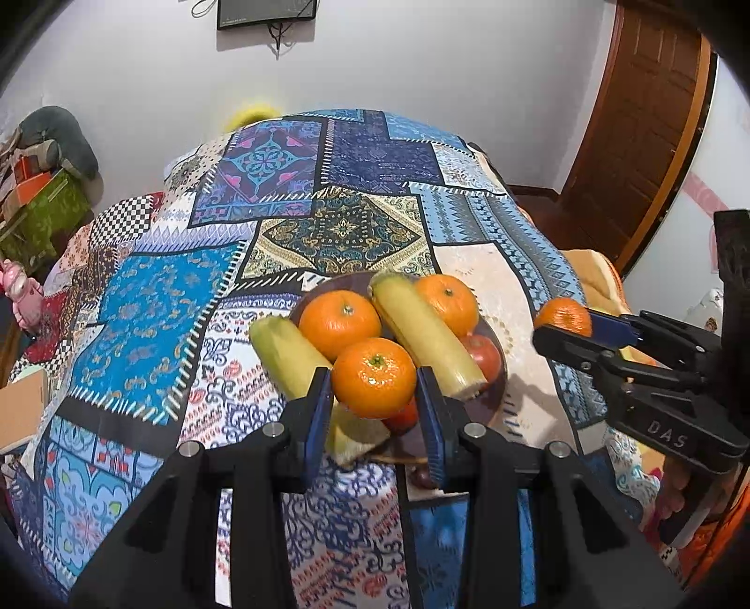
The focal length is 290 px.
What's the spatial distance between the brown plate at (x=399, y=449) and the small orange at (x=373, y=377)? Around 102 mm
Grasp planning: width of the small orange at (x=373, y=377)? Around 33 mm
